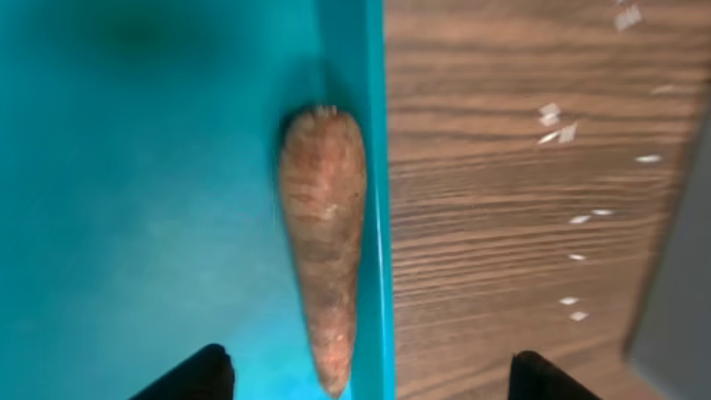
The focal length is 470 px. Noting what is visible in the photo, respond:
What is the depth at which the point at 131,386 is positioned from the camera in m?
0.180

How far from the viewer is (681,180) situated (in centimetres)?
20.7

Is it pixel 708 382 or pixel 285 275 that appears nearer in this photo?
pixel 285 275

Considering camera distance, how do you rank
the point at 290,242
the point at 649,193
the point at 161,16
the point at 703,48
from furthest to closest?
the point at 649,193 > the point at 703,48 > the point at 290,242 > the point at 161,16

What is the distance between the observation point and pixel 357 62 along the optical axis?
5.52 inches

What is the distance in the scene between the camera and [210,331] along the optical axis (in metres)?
0.177

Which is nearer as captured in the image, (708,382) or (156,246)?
(156,246)

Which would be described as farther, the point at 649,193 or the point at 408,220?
the point at 649,193

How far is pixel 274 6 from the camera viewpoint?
0.444ft

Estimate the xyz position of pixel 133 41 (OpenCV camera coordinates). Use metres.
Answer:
(-0.061, -0.044, 0.131)

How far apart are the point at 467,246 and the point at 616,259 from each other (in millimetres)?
84

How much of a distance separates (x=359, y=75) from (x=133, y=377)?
0.458 feet

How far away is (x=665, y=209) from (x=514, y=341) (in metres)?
0.095

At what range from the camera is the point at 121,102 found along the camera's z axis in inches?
5.38

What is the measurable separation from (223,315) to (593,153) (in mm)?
160

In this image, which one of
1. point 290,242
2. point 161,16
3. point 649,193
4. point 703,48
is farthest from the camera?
point 649,193

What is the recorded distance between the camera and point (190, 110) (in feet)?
0.466

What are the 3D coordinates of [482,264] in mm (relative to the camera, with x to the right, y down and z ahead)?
(55, 28, 200)

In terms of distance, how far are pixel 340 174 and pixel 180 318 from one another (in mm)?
85

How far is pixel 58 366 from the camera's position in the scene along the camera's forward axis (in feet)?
0.552

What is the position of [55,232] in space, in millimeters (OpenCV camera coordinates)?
(-93, 10, 148)

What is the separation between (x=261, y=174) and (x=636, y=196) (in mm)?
165

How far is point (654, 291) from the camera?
9.05 inches
